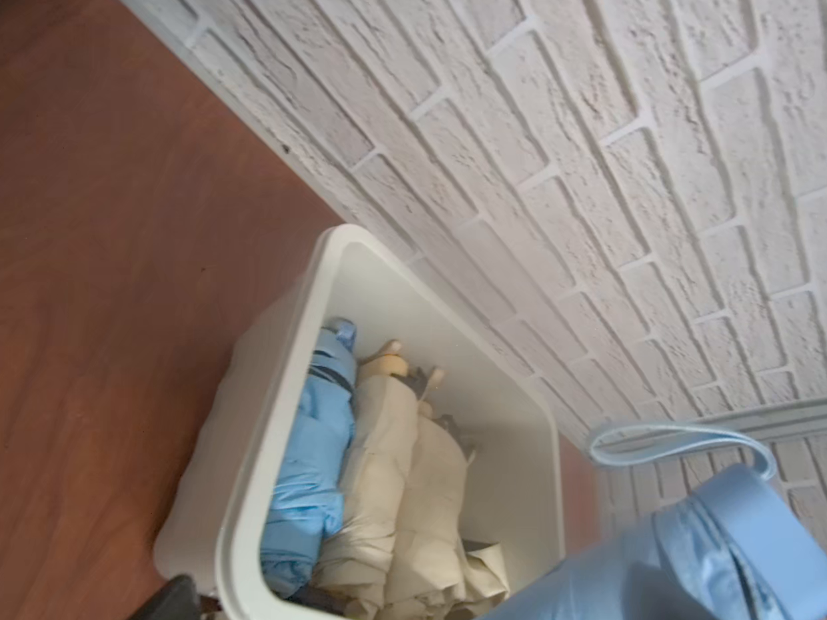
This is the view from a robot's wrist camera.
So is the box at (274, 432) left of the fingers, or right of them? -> Left
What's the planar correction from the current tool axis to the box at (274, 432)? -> Left 65 millimeters and down 40 millimeters
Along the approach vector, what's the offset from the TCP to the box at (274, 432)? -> 98 millimeters
